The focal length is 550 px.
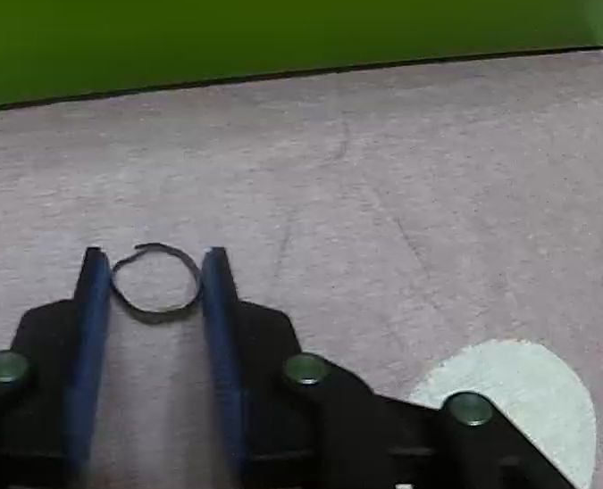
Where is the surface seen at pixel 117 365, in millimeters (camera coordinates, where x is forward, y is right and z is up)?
(119, -40, -29)

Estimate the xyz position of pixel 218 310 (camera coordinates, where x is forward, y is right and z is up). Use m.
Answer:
(0.104, -0.015, -0.013)

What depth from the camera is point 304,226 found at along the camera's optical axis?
14.4cm

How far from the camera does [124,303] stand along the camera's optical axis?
0.125 m

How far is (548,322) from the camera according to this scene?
0.151 m

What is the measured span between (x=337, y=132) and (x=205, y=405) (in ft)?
0.275

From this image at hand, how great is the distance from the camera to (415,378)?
0.136 metres

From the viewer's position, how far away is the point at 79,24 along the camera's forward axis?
11.4 centimetres

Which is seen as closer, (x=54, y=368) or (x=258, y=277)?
(x=54, y=368)

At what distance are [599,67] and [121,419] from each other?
8.60 inches

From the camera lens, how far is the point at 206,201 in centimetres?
14.0

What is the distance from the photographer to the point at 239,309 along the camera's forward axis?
104mm

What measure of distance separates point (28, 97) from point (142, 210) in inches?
1.81

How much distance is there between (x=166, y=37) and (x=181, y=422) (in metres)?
0.094

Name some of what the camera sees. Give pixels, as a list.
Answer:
- thin dark ring bracelet (151, 285)

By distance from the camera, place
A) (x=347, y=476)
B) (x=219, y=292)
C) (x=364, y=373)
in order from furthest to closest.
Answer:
(x=364, y=373)
(x=219, y=292)
(x=347, y=476)

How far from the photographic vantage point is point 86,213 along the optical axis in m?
0.130

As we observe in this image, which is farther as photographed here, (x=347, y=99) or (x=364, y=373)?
(x=347, y=99)
